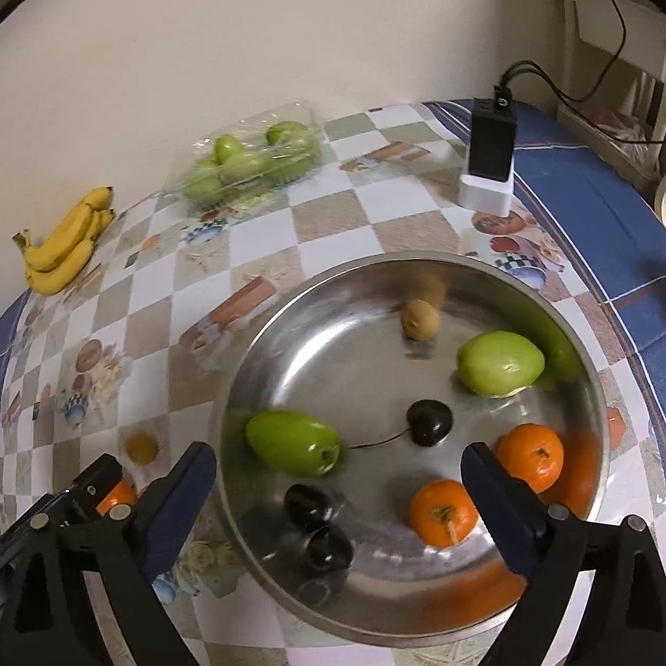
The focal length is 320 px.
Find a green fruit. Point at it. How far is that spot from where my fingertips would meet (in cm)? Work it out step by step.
Where the fingertips would meet: at (339, 444), depth ~ 12.9 cm
Green fruit: at (292, 441), depth ~ 16.9 cm
Ahead = object depth - fingertip depth = 16.9 - 12.9 = 4.0 cm
Right of the fingertips ~ -2.5 cm
Down from the fingertips ~ 1.0 cm
Distance = sqrt(ahead**2 + right**2 + down**2) = sqrt(4.0**2 + (-2.5)**2 + 1.0**2) = 4.8 cm
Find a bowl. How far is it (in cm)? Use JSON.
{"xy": [591, 374], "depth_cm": 14.2}
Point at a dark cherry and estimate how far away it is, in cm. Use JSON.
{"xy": [428, 422], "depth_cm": 16.9}
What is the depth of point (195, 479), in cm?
8.6
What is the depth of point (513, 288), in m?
0.178
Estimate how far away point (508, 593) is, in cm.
11.4
